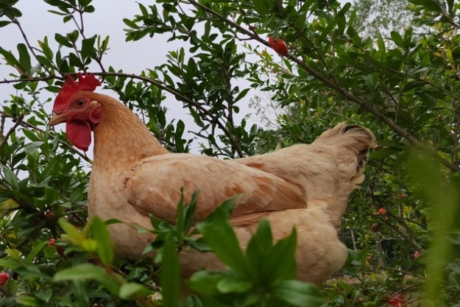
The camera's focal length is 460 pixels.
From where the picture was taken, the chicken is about 58cm away.
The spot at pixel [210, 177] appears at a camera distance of 58cm.
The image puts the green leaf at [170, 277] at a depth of 30cm.
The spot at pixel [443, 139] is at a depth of 69cm.
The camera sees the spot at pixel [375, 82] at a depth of 69cm.
